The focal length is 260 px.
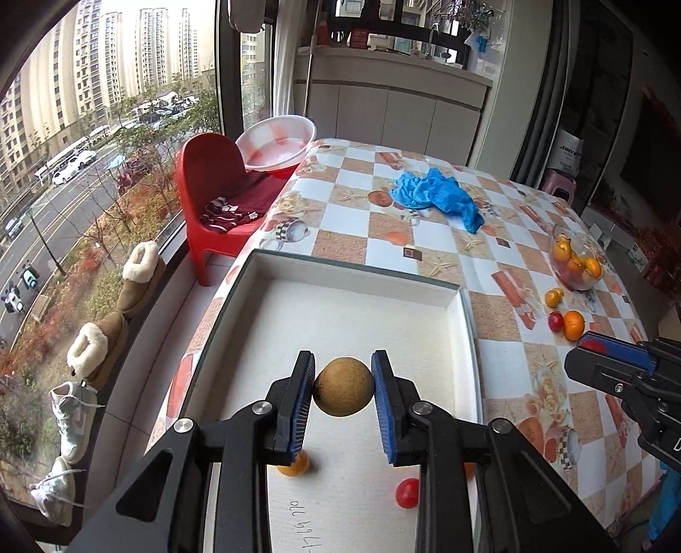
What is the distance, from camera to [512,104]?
3.140 feet

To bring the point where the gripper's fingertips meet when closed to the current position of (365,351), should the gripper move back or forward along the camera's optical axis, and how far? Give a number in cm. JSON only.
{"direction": "forward", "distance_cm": 9.0}

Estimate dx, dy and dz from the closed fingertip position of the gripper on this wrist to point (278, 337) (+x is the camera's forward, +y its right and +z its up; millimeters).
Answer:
(89, -56, -6)

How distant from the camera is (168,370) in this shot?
2.300ft

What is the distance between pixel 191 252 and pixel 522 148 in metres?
1.815

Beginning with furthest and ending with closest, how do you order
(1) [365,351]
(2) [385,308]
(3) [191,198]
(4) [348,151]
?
(3) [191,198] → (4) [348,151] → (2) [385,308] → (1) [365,351]

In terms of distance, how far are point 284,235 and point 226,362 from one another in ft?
0.563

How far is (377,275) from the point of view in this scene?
24.4cm

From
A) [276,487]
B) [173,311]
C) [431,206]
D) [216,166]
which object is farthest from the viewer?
[173,311]

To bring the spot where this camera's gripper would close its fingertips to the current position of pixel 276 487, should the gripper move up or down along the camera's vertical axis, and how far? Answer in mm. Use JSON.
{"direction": "down", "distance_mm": 101}

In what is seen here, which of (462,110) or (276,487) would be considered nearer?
(276,487)

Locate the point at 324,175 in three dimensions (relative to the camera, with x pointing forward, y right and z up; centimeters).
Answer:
(42.7, -3.2, 20.0)

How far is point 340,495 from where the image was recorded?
140 mm

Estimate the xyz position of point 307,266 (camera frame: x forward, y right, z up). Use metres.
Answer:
(0.246, -0.034, 0.023)

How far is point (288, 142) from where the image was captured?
1124 millimetres

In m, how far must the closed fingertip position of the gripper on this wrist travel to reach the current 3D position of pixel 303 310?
0.118

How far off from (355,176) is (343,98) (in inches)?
47.65

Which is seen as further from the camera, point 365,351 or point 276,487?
point 365,351

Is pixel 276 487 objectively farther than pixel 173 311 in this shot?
No

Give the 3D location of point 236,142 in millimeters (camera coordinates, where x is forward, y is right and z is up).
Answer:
(989, -488, 675)

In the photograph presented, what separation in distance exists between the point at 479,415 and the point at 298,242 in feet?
0.854

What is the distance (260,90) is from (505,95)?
1.452 m

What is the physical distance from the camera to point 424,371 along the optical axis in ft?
0.696

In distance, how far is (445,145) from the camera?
1.365 m

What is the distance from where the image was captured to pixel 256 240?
29.9 centimetres

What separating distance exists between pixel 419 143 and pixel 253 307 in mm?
1583

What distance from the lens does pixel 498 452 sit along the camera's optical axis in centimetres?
5.2
